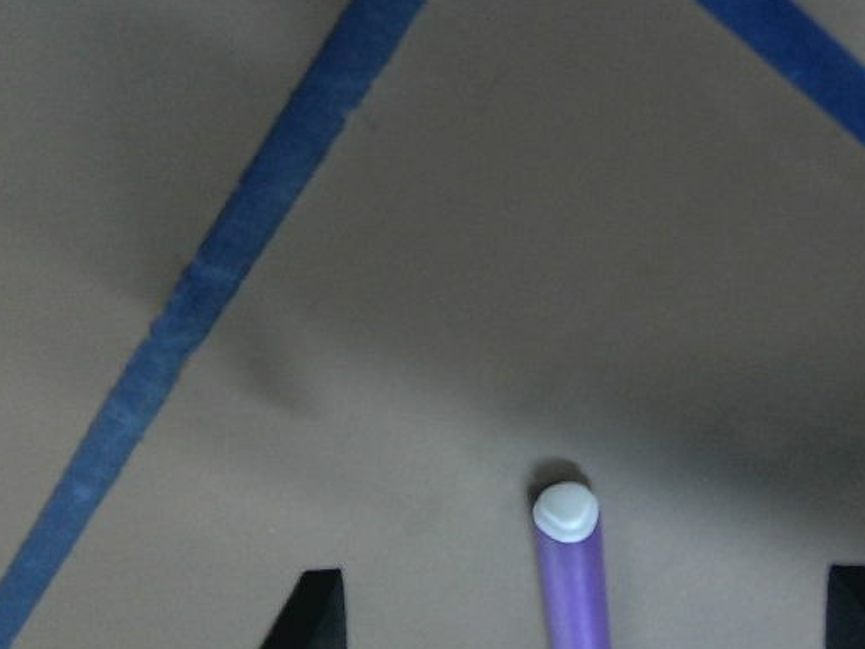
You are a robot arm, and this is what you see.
Along the gripper's pointing direction, the pen lies ahead of the fingertips by 3.2 cm.
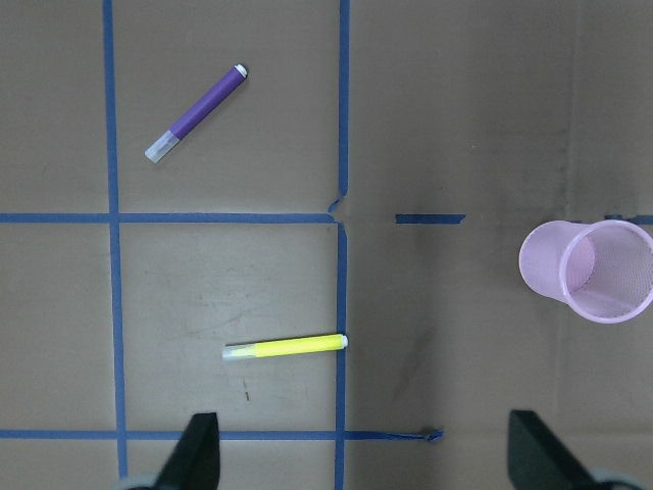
Along the gripper's pointing direction, the purple pen lies ahead of the fingertips by 33.7 cm.
